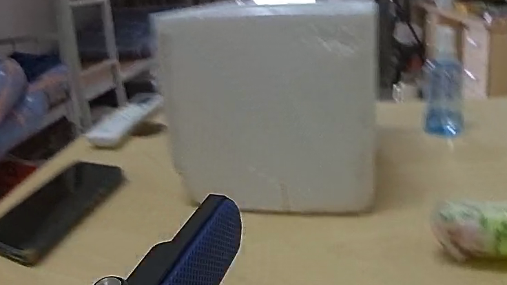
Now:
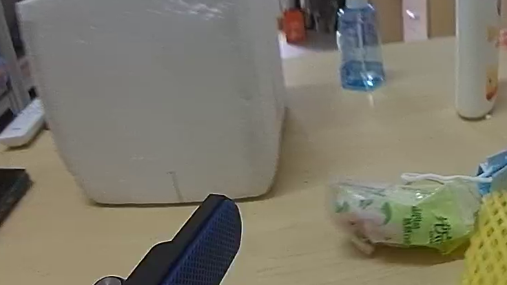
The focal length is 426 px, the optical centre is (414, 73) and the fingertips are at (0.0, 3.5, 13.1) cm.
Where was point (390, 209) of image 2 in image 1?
[486, 221]
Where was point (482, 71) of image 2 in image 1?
out of view
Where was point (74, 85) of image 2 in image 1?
[202, 97]
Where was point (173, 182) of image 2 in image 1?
[282, 192]
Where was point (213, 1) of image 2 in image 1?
[347, 40]
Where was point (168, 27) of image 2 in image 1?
[303, 58]
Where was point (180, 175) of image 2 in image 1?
[290, 188]
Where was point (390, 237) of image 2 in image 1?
[483, 245]
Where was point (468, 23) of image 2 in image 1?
out of view
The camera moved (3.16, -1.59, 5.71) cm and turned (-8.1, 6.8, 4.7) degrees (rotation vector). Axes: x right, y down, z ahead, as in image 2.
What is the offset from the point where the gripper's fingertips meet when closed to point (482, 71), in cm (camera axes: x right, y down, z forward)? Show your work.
In image 1: out of view, so can't triangulate
Estimated depth ≈ 36.5 cm
Right of the camera = (x - centre x) · depth / focal length = (482 - 414) · 36.5 / 426 = 5.8 cm
Down from the camera = (y - centre y) · depth / focal length = (71 - 73) · 36.5 / 426 = -0.2 cm
Offset = (right, down, depth) - fingertips = (5.8, -0.2, 36.5) - (0.0, 3.5, 13.1) = (5.8, -3.7, 23.4) cm
Between the fingers? no
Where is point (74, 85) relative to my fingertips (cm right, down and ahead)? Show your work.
In image 1: (202, 97)
Lens distortion: too large to triangulate
Estimated depth ≈ 21.3 cm
Right of the camera ≈ -22.4 cm
Down from the camera ≈ 0.8 cm
Offset = (right, down, depth) - fingertips = (-22.4, 0.8, 21.3) - (0.0, 3.5, 13.1) = (-22.4, -2.7, 8.2) cm
Between the fingers? no
